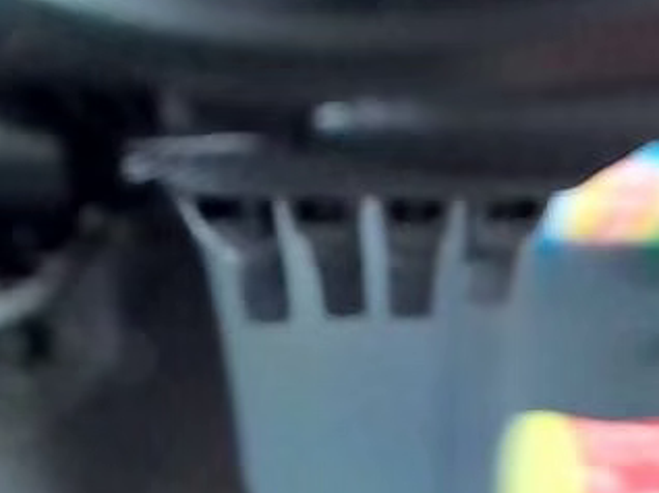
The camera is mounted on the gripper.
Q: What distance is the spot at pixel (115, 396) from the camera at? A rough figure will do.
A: Approximately 0.06 m.
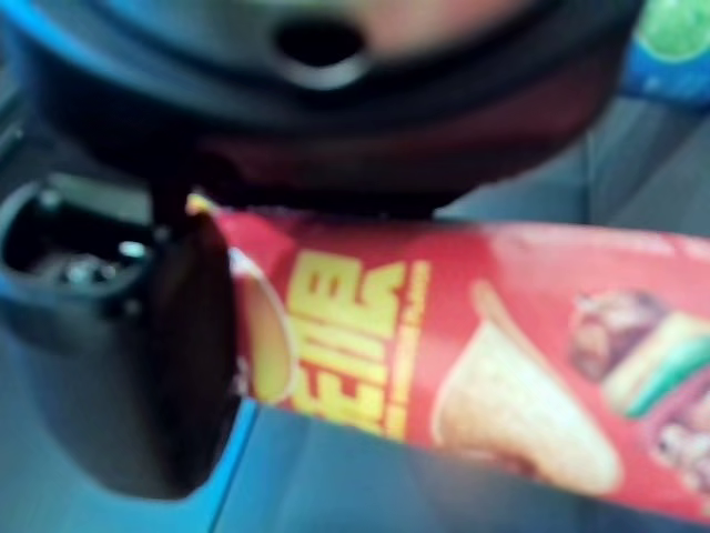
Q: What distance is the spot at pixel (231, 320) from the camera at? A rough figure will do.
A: Approximately 0.08 m.
